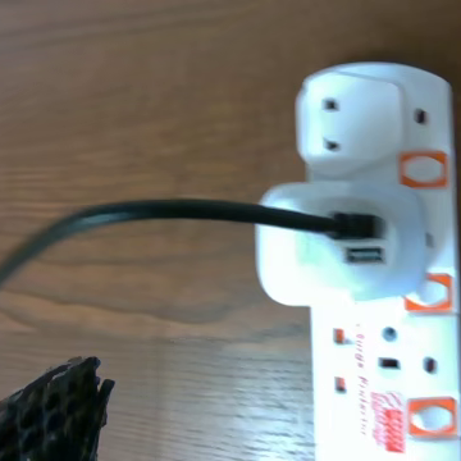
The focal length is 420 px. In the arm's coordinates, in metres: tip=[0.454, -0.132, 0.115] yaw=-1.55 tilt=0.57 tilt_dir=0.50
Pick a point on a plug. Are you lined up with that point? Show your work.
Plug: pixel (314, 266)
Going straight down, the gripper lands at: (350, 320)
Offset right in the picture ≈ -0.009 m
Offset up in the picture ≈ 0.025 m
Picture right, in the arm's axes = (cos(yaw), sin(yaw)) = (cos(-1.55), sin(-1.55)) = (0.021, -1.000)
Picture up, in the arm's axes = (-sin(yaw), cos(yaw)) = (1.000, 0.021)
Move = offset right × picture right + offset up × picture up = -0.009 × (0.021, -1.000) + 0.025 × (1.000, 0.021) = (0.025, 0.010) m
New position = tip + move = (0.454, -0.132) + (0.025, 0.010) = (0.479, -0.122) m
Length of the move = √(0.025² + 0.010²) = 0.027 m
Lined up (within 0.02 m)? 0.027 ≥ 0.02, so no
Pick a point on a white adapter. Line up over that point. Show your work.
White adapter: pixel (374, 106)
Going straight down, the gripper lands at: (350, 320)
Offset right in the picture ≈ 0.011 m
Offset up in the picture ≈ 0.097 m
Picture right, in the arm's axes = (cos(yaw), sin(yaw)) = (cos(-1.55), sin(-1.55)) = (0.021, -1.000)
Picture up, in the arm's axes = (-sin(yaw), cos(yaw)) = (1.000, 0.021)
Move = offset right × picture right + offset up × picture up = 0.011 × (0.021, -1.000) + 0.097 × (1.000, 0.021) = (0.097, -0.009) m
New position = tip + move = (0.454, -0.132) + (0.097, -0.009) = (0.551, -0.141) m
Length of the move = √(0.097² + (-0.009)²) = 0.097 m
Lined up before moving (within 0.02 m)? 0.097 ≥ 0.02, so no
